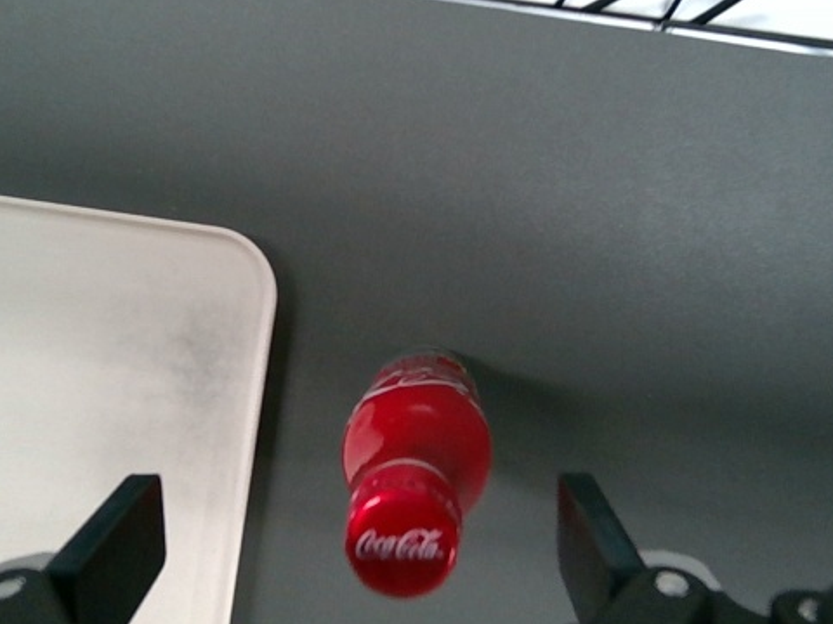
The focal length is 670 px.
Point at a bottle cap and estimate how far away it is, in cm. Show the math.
Position in the image: (405, 512)
Edges: (396, 594), (411, 462)
Span in pixels = √((411 − 396)² + (594 − 462)²) = 133 px
True span ≈ 3.0 cm
Depth = focal length × true span / span in pixels = 670 × 3.0 / 133 = 15.1 cm
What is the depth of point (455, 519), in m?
0.158
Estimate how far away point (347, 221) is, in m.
0.340
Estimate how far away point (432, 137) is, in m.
0.339
